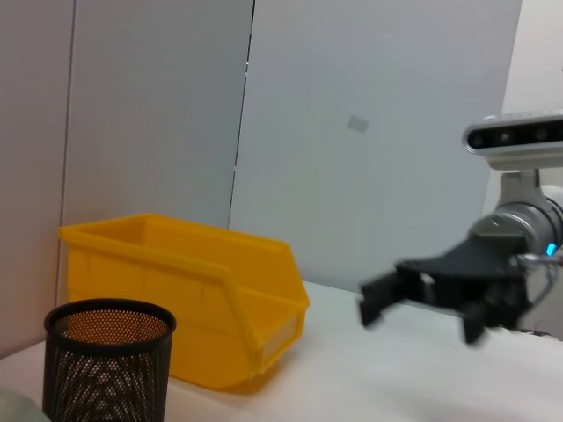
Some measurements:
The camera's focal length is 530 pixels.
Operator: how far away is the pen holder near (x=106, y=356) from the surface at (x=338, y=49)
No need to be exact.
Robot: Somewhere around 64 cm.
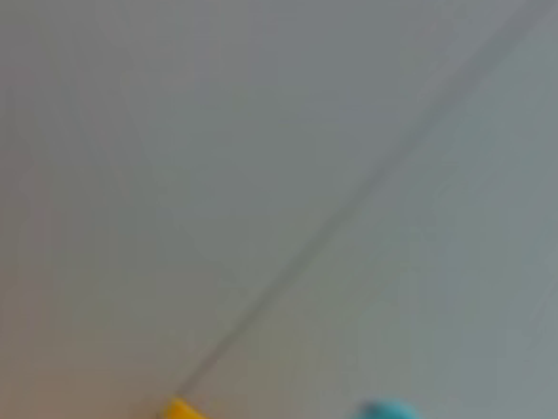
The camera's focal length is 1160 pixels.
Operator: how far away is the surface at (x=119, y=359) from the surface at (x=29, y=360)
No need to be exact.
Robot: Somewhere around 5 cm.
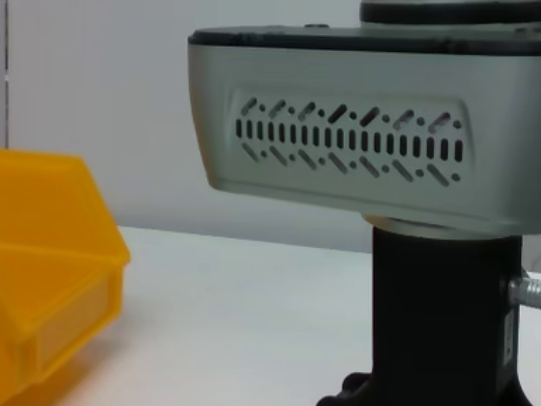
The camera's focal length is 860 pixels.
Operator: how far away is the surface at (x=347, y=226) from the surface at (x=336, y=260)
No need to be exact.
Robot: Somewhere around 7 cm.
